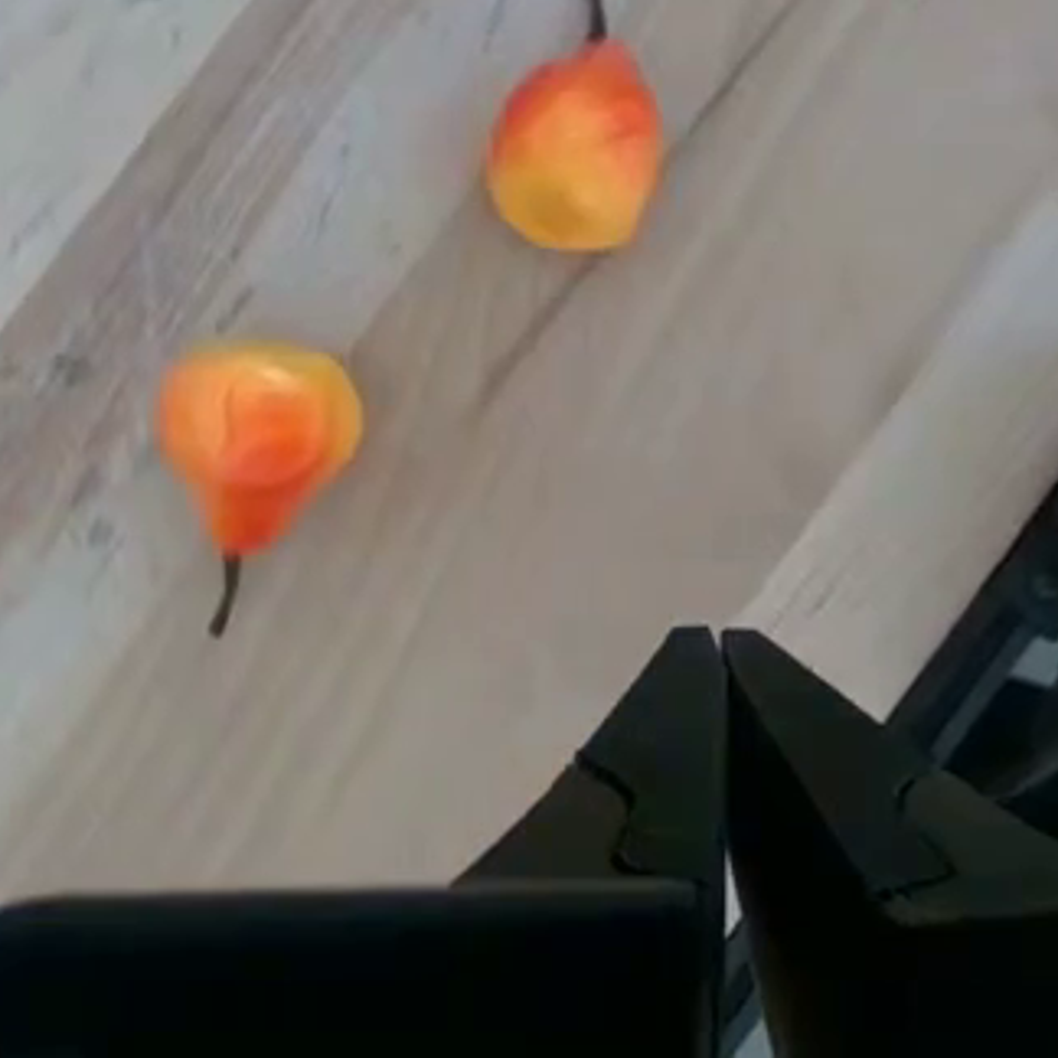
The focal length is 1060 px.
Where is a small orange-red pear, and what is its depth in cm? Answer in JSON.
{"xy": [579, 128], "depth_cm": 16.6}
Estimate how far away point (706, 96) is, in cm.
19.8
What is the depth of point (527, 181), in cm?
16.9
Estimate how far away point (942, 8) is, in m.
0.209
